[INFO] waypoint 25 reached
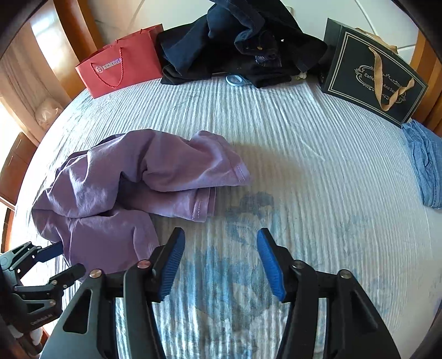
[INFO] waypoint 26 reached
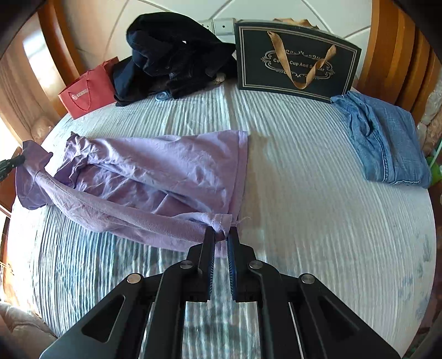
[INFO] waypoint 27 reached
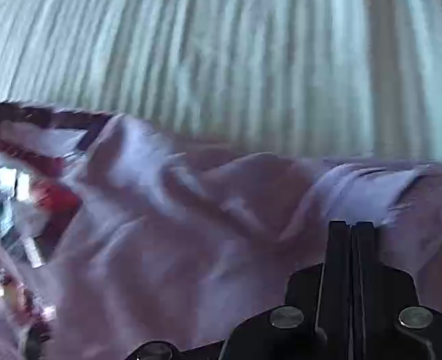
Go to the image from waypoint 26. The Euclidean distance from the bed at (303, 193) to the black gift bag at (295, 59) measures 12 inches.
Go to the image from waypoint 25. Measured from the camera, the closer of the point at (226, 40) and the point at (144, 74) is the point at (226, 40).
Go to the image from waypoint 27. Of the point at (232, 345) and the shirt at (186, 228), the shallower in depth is the point at (232, 345).
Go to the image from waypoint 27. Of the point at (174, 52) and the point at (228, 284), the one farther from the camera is the point at (174, 52).
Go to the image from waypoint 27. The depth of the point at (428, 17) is 5 inches.
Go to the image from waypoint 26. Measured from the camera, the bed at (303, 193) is 8 inches away.
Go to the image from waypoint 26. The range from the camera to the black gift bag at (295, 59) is 10 inches.
